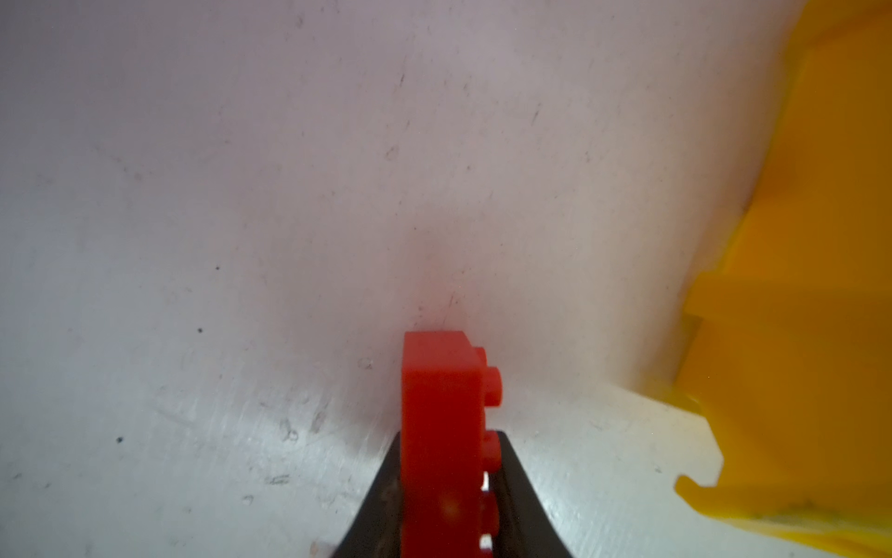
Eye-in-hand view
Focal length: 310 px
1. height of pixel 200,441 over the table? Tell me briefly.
Relative to the table, the height of pixel 200,441 is 0.000 m.
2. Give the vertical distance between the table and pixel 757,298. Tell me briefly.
Measured up from the table, pixel 757,298 is at 0.024 m.
